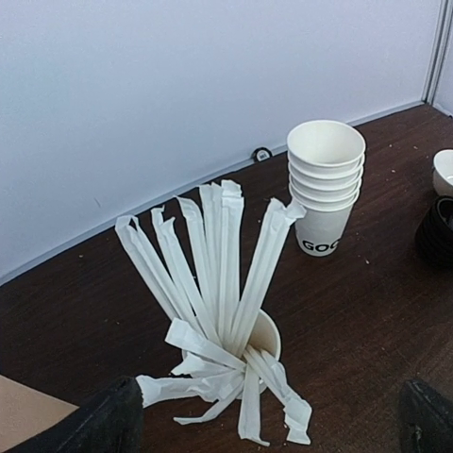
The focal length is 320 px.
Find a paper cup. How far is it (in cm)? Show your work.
Position in the image: (325, 146)
Edges: (288, 147), (365, 147)
Size in the image = 365 - 288 = 77 px
True size: about 8.6 cm
Distance = focal length * true size / size in the image = 320 * 8.6 / 77 = 35.7 cm
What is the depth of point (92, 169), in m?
0.462
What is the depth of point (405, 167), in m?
0.573
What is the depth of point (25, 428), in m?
0.160
